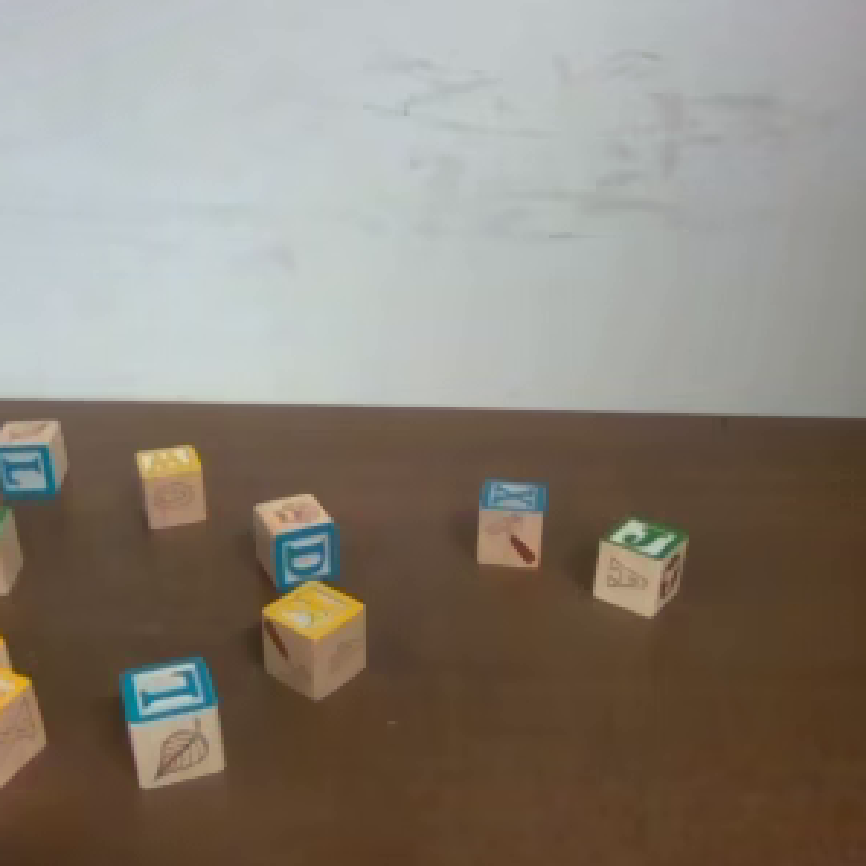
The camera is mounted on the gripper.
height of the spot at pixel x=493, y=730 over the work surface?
It's 0.0 cm up.
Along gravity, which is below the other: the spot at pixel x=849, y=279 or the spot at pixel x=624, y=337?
It's the spot at pixel x=624, y=337.
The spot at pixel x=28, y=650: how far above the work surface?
It's 0.0 cm up.
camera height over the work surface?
The camera is at 24.8 cm.
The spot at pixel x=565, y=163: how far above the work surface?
It's 15.6 cm up.
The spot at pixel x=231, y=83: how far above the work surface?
It's 19.7 cm up.
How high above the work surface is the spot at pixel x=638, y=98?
It's 19.2 cm up.
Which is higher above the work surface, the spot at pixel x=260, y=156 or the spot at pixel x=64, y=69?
The spot at pixel x=64, y=69 is higher.
